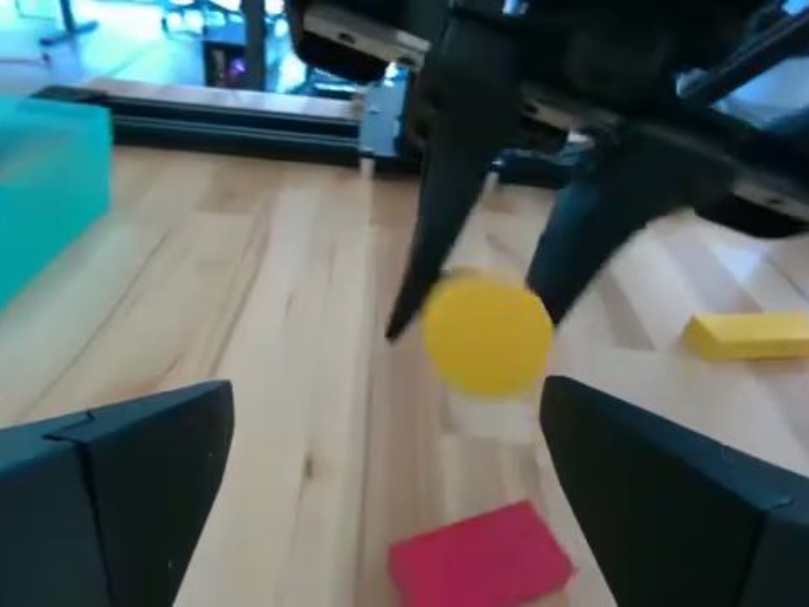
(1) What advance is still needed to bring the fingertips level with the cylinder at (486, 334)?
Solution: 2.5cm
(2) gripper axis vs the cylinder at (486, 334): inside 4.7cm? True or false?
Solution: True
